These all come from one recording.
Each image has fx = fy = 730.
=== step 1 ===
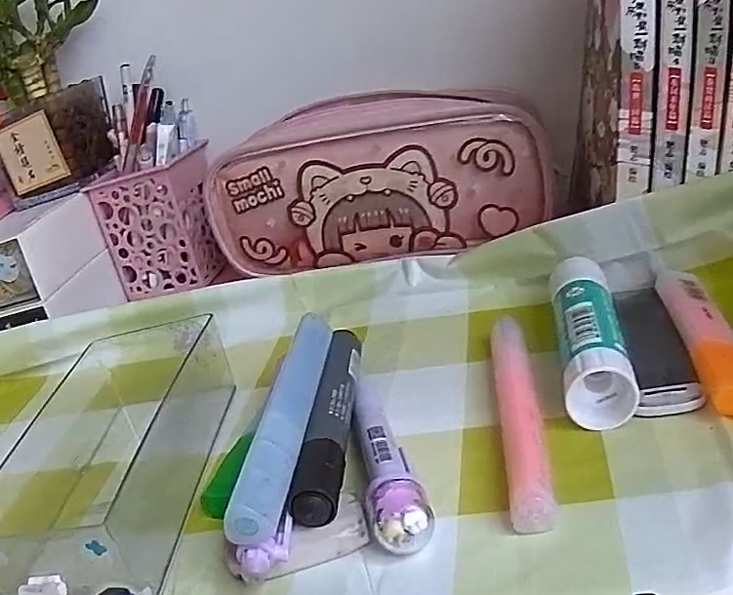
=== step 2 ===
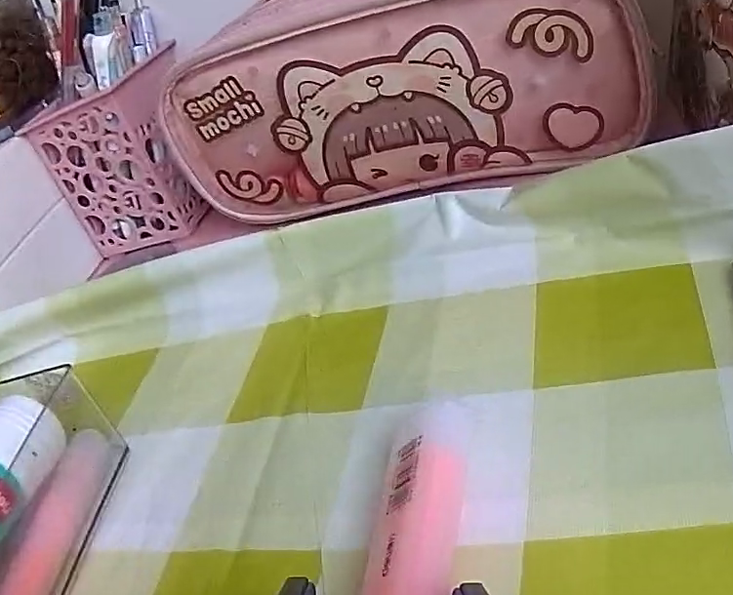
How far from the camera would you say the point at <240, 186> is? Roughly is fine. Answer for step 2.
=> about 0.36 m
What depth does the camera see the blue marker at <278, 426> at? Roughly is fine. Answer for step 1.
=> about 0.26 m
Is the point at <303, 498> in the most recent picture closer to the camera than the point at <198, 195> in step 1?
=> yes
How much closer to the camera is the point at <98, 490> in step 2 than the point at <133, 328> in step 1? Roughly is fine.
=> 0.20 m
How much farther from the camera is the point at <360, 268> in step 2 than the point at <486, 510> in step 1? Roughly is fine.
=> 0.05 m
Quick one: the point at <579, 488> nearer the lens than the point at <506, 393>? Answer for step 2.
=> yes
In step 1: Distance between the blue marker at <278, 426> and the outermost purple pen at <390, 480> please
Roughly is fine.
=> about 0.05 m
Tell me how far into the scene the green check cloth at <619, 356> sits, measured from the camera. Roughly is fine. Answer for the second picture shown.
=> about 0.22 m
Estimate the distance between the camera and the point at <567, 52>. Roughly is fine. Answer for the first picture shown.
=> about 0.49 m
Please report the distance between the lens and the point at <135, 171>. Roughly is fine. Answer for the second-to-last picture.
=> about 0.51 m
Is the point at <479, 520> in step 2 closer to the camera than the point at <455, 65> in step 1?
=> yes
